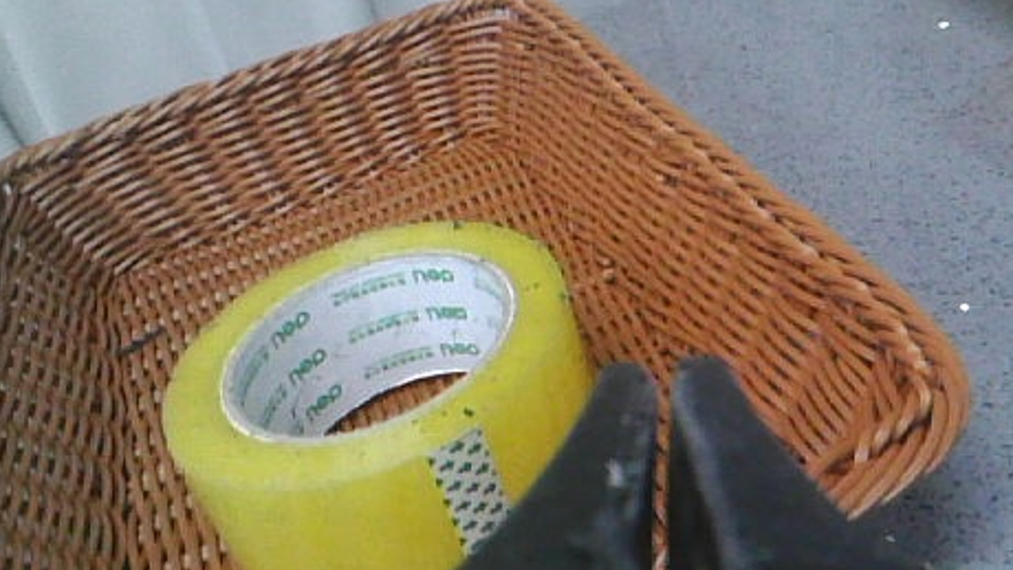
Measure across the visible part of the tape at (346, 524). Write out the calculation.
Real size ≈ 10.5 cm
Edge pixels: (217, 526), (563, 283)
Size in pixels = √((563 - 217)² + (526 - 283)²) = 423 px
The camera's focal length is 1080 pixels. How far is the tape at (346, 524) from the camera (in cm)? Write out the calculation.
Depth = focal length · real size / size in pixels = 1080 · 10.5 / 423 = 26.8 cm
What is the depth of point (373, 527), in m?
0.26
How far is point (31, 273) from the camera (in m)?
0.39
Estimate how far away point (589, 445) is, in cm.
8.9
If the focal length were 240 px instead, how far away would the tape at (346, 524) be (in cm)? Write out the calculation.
Depth = focal length · real size / size in pixels = 240 · 10.5 / 423 = 6.0 cm
